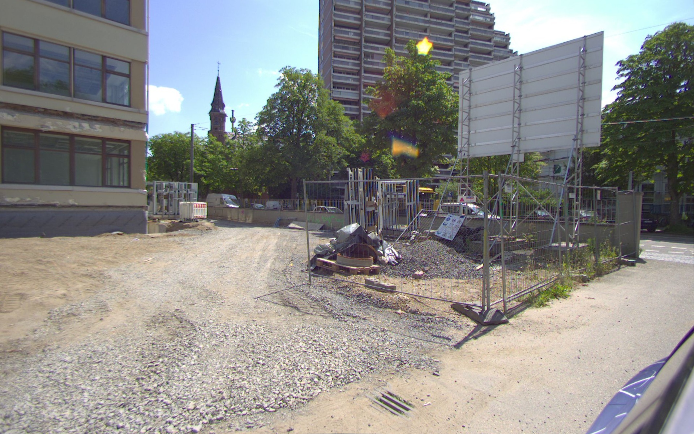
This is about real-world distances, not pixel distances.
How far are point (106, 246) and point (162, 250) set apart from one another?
1.83 meters

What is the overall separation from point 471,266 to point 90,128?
19418 mm

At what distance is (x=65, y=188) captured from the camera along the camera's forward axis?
17.7 m

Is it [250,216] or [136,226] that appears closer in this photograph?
[136,226]

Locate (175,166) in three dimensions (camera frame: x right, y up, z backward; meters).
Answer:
(-25.14, 6.76, -53.89)

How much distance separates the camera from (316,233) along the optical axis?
19.1 metres

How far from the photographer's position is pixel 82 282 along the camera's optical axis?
22.8 feet

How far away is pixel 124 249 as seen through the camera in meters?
11.2

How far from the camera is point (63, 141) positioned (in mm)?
17800

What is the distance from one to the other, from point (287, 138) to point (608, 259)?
2447cm

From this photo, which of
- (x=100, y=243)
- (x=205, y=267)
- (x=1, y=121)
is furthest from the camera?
(x=1, y=121)

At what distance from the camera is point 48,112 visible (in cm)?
1731

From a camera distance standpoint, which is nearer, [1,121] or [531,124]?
[531,124]

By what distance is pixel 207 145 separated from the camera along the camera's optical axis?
153 feet

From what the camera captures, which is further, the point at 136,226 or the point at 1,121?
the point at 136,226

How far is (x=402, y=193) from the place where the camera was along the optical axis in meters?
15.6

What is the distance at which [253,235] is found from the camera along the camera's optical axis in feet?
55.3

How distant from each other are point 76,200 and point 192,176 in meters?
27.1

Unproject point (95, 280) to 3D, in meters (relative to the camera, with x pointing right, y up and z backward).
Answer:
(-4.86, -1.29, -7.08)

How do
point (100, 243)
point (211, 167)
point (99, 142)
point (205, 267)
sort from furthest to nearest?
point (211, 167), point (99, 142), point (100, 243), point (205, 267)

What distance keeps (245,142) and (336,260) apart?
3465cm

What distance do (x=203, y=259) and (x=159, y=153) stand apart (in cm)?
4994

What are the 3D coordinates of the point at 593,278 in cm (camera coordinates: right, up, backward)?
(525, -132, -749)
